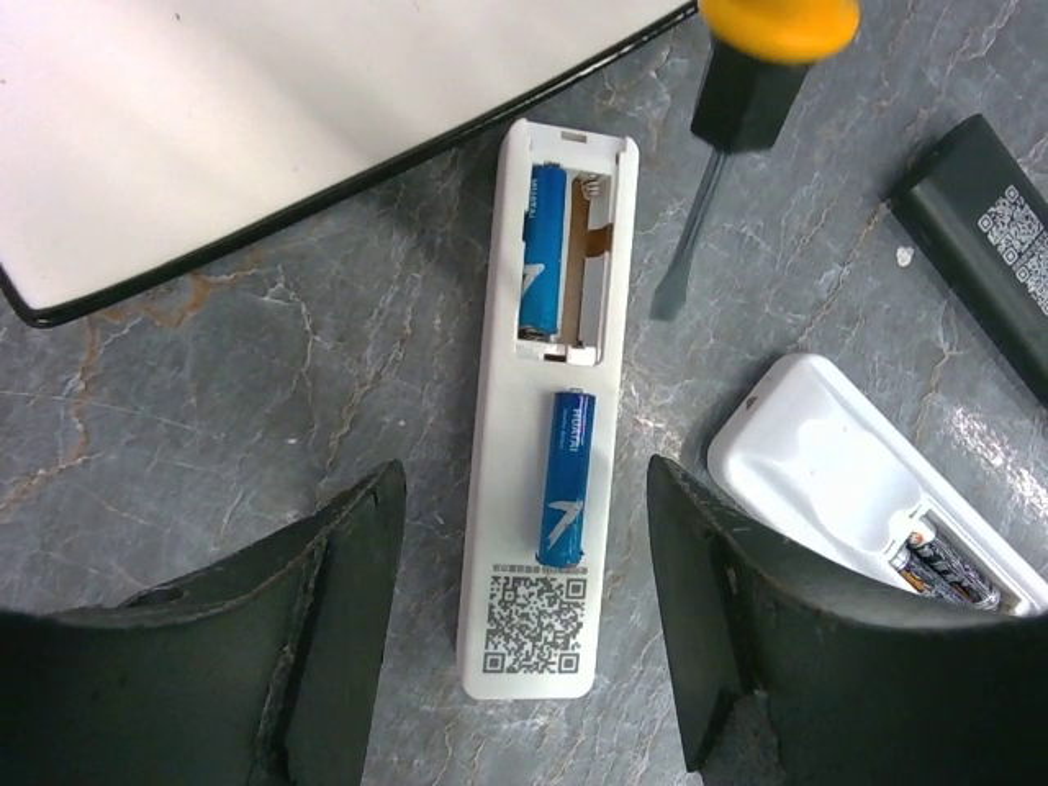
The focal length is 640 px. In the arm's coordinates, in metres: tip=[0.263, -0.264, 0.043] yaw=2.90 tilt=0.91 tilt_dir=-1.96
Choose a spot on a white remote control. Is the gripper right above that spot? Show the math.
White remote control: pixel (549, 410)
Where the gripper would land: (514, 472)
Gap right in the picture ≈ 0.010 m
Gap up in the picture ≈ 0.016 m
Picture right, in the arm's axes = (cos(yaw), sin(yaw)) = (cos(2.90), sin(2.90)) = (-0.971, 0.239)
Picture up, in the arm's axes = (-sin(yaw), cos(yaw)) = (-0.239, -0.971)
Move = gap right * picture right + gap up * picture up = 0.010 * (-0.971, 0.239) + 0.016 * (-0.239, -0.971) = (-0.014, -0.013) m
New position = tip + move = (0.263, -0.264) + (-0.014, -0.013) = (0.249, -0.277) m
Distance to move = sqrt((-0.014)^2 + (-0.013)^2) = 0.019 m
Lined up (within 0.02 m)? 0.019 < 0.02, so yes
